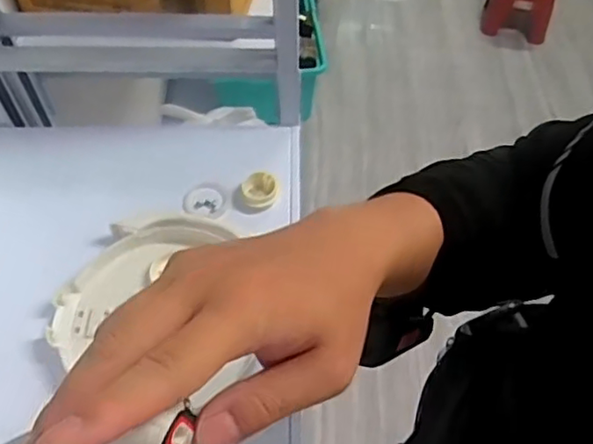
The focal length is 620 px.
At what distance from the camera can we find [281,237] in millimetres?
307

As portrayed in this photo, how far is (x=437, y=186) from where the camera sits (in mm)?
382

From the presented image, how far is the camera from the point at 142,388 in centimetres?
21.4

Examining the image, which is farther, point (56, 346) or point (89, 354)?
point (56, 346)

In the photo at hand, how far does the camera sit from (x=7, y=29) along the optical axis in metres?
0.82

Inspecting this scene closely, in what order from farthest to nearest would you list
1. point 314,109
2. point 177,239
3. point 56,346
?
point 314,109, point 177,239, point 56,346

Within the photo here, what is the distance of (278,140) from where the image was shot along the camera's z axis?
838mm

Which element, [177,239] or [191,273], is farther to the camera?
[177,239]

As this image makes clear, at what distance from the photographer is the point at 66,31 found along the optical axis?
32.17 inches

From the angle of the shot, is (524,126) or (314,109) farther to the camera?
(524,126)

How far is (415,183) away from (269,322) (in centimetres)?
17.0

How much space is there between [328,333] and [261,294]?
0.108 feet

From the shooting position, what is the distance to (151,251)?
0.70m

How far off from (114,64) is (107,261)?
0.26 meters

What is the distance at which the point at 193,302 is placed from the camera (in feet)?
0.84

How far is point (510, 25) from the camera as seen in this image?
89.89 inches

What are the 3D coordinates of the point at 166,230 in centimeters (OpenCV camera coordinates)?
(-14.3, 0.9, 69.6)

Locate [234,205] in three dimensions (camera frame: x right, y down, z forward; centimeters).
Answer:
(-7.5, -2.0, 75.7)

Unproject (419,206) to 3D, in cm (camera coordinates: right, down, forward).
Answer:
(7.3, -0.9, 36.7)

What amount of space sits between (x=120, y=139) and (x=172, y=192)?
0.10 m

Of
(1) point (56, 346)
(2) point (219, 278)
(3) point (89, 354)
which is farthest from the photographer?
(1) point (56, 346)

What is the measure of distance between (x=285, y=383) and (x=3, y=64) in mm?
715

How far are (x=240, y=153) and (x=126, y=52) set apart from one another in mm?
193
